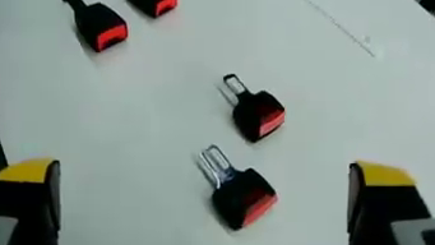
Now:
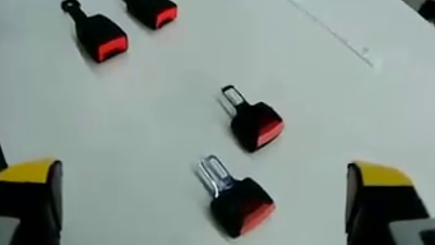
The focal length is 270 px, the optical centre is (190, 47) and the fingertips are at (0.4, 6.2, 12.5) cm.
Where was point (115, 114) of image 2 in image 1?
[115, 104]
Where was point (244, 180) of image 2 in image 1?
[246, 171]
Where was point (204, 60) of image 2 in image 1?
[205, 49]
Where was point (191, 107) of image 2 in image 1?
[192, 98]
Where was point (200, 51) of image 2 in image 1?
[201, 40]
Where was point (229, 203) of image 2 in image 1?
[231, 195]
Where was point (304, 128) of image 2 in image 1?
[306, 116]
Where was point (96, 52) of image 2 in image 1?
[95, 42]
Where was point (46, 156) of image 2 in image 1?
[44, 155]
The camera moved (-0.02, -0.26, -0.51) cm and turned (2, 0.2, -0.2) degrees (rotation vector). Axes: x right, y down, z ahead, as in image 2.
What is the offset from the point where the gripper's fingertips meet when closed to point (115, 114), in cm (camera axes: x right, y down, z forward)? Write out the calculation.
Match in image 1: (115, 104)
Lens distortion: small
Corrected for the turn = (115, 104) rotated by (-2, -0.2, 0.2) degrees = (113, 114)
Parallax in x = 113 − 115 = -2 px, too small to triangulate
Estimated depth ≈ 28.6 cm
Right of the camera ≈ -8.4 cm
Down from the camera ≈ 7.5 cm
Offset = (right, down, depth) − fingertips = (-8.4, 7.5, 28.6) − (0.4, 6.2, 12.5) = (-8.8, 1.3, 16.1) cm
Would the fingertips close on that exact spot? no
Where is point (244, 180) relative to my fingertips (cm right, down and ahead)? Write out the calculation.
Match in image 1: (246, 171)
Lens distortion: too large to triangulate
Estimated depth ≈ 24.0 cm
Right of the camera ≈ 5.3 cm
Down from the camera ≈ 13.2 cm
Offset = (right, down, depth) − fingertips = (5.3, 13.2, 24.0) − (0.4, 6.2, 12.5) = (4.9, 7.0, 11.5) cm
Would the fingertips close on that exact spot? no
